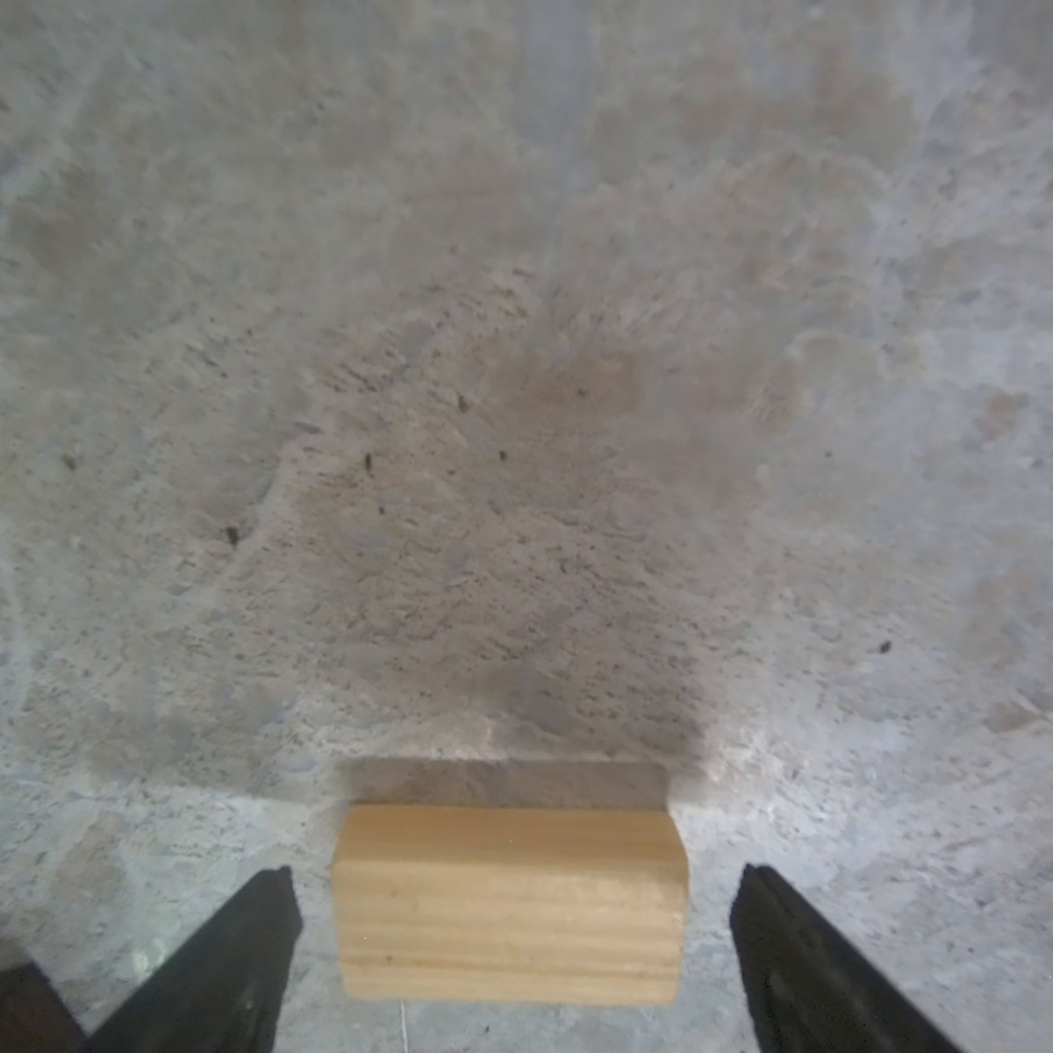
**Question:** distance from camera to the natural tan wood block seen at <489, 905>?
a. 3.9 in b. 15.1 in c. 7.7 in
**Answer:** a

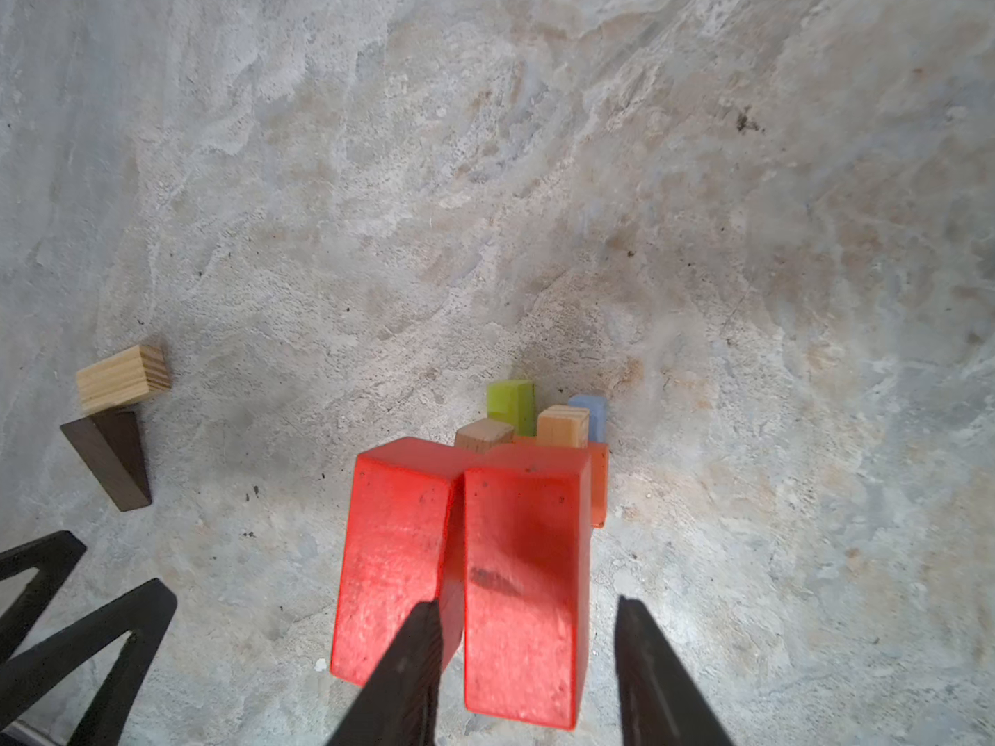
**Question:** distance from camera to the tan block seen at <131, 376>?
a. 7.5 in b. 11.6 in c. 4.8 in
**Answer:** b

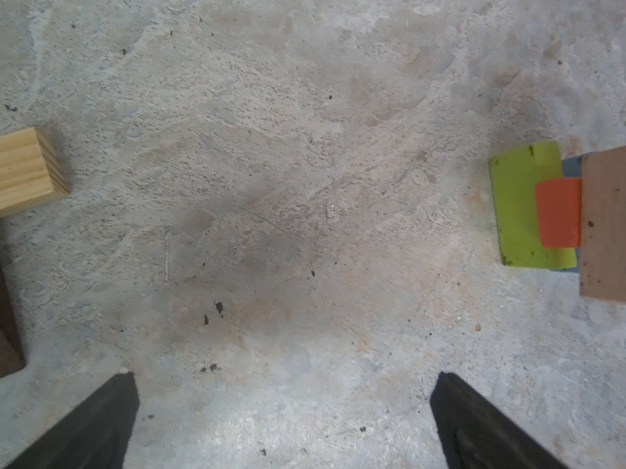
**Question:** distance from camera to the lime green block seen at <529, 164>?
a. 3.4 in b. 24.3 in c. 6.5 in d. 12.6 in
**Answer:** c

